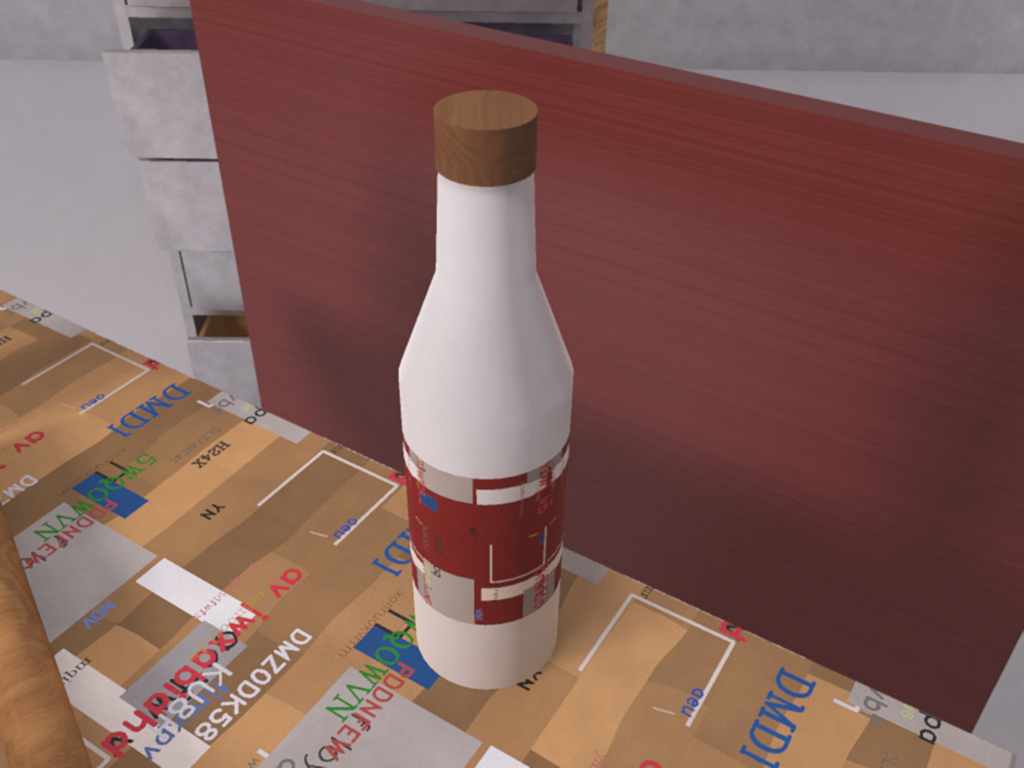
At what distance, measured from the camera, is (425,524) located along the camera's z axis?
0.356 metres

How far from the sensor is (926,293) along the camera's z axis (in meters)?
0.529

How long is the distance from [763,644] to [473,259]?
0.740 feet

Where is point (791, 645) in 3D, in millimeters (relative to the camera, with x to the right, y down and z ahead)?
(204, 191, 721)

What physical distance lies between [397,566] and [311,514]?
5.5 cm

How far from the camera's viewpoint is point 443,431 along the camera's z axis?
12.67 inches

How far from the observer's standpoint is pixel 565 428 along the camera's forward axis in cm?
34.0

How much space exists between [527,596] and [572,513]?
16.03 inches

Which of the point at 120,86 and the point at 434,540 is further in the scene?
the point at 120,86

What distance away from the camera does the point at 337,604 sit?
0.434 m

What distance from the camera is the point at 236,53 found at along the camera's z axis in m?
0.715

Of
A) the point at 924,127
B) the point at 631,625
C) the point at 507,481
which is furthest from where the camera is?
the point at 924,127

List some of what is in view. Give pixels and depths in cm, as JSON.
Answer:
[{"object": "bottle", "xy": [486, 409], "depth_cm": 31.5}]

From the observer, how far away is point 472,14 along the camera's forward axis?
4.375 feet

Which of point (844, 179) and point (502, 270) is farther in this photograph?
point (844, 179)

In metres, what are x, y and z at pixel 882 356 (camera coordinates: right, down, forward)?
(0.211, -0.016, 0.562)

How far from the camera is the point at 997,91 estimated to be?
115.17 inches

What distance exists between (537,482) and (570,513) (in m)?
0.446
